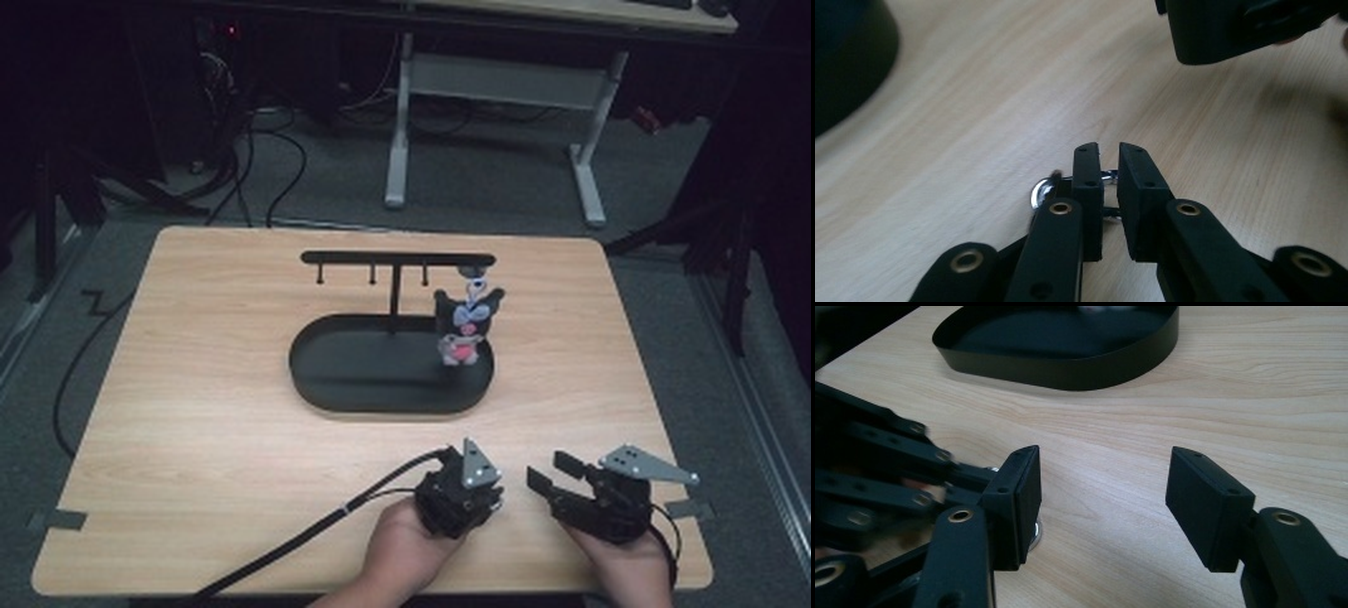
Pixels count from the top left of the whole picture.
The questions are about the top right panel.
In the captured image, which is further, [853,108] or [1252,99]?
[1252,99]

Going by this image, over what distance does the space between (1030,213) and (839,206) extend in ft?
0.253

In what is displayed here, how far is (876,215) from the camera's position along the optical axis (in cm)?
10.9

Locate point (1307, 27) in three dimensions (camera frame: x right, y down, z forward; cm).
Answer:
(6.5, -3.5, 7.7)

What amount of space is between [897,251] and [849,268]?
1.6 cm

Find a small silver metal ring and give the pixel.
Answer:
(1042, 189)

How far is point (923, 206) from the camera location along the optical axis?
0.369ft

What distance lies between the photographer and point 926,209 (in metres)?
0.112

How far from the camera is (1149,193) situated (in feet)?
0.218

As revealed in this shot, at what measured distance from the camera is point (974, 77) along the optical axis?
15.2 cm

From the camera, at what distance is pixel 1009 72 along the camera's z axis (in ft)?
0.512

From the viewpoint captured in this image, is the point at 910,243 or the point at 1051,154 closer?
the point at 910,243

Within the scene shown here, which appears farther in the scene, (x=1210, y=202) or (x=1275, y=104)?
(x=1275, y=104)

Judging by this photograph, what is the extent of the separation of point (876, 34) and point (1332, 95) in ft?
0.871

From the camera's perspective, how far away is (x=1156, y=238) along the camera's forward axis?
0.231 ft

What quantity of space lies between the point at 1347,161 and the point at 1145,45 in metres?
0.130

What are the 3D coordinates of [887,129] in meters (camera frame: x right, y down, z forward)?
(-0.092, -0.010, 0.129)

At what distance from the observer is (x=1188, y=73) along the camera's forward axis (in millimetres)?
170
